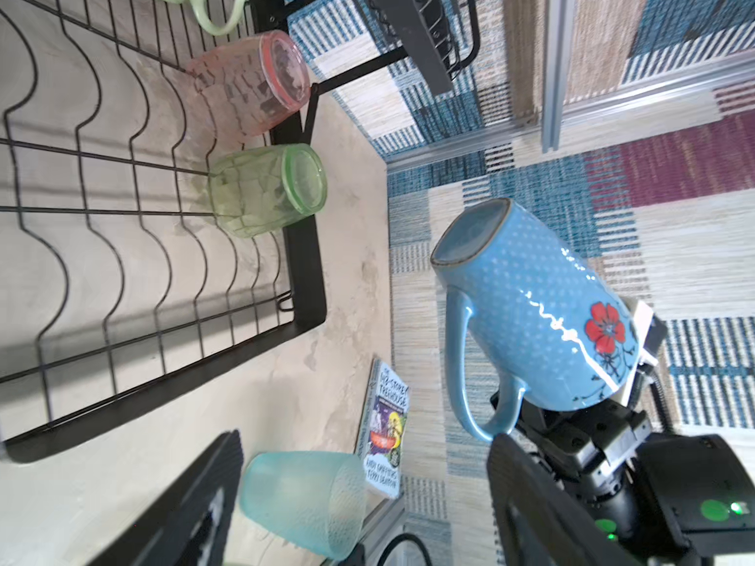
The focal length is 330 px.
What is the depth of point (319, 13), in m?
0.506
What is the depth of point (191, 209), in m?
0.314
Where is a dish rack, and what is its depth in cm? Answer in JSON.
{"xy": [107, 301], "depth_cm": 24.5}
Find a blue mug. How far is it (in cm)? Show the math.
Location: (547, 322)
Endpoints: (445, 336), (601, 280)
Size in pixels = √((601 − 445)² + (336 − 280)²) = 166 px
True size ≈ 8.6 cm
Distance from the camera = focal length × true size ÷ size in pixels = 330 × 8.6 ÷ 166 = 17.1 cm
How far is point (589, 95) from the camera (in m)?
0.683
